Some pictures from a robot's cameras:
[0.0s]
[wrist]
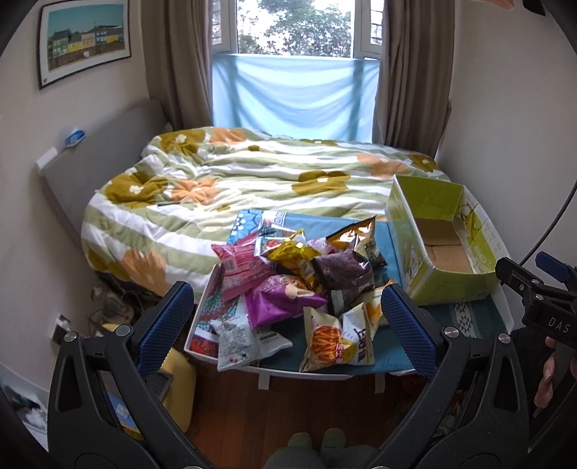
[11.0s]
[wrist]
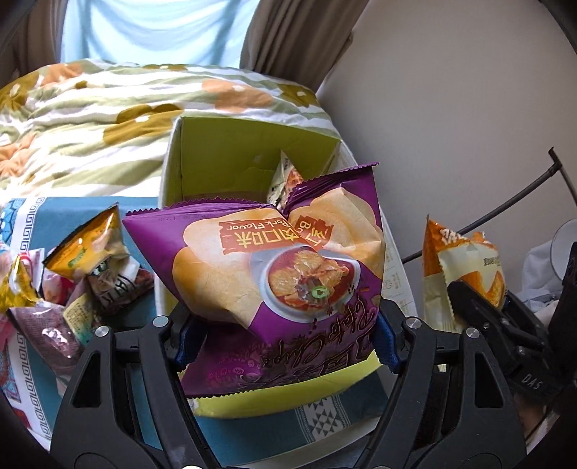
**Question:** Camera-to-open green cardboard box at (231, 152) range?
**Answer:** About 0.291 m from the camera.

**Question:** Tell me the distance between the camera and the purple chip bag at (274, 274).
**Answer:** About 0.073 m from the camera.

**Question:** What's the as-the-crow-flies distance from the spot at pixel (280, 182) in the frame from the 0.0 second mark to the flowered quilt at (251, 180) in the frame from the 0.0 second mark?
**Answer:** Just about 0.140 m.

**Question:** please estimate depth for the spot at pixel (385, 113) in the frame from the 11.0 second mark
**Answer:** That's 0.798 m.

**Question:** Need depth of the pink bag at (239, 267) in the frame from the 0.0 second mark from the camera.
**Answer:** Roughly 0.417 m from the viewpoint.

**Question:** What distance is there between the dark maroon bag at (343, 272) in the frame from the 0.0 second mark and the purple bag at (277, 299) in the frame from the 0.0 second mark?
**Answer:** It comes to 0.113 m.

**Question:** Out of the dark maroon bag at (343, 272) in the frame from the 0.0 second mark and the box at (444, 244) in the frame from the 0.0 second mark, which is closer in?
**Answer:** The dark maroon bag.

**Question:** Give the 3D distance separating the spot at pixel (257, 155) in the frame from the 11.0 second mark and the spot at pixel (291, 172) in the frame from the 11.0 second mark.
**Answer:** Approximately 0.062 m.

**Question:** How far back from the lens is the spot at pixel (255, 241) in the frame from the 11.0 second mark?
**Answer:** Its depth is about 0.079 m.

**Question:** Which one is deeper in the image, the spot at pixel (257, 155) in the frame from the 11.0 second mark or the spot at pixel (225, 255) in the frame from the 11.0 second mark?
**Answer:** Looks like the spot at pixel (257, 155) in the frame from the 11.0 second mark.

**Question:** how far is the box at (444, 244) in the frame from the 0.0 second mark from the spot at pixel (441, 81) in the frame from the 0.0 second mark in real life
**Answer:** Around 1.313 m, point to point.

